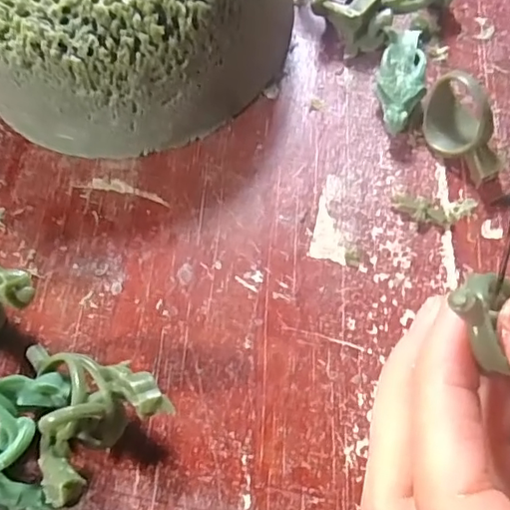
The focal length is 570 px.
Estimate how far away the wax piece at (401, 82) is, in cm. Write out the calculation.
Edges: (402, 30), (399, 134)
Physical size ~ 3.4 cm
Size in pixels = sqrt((402 - 399)**2 + (134 - 30)**2) = 104 px
Distance = focal length * physical size / size in pixels = 570 * 3.4 / 104 = 18.6 cm
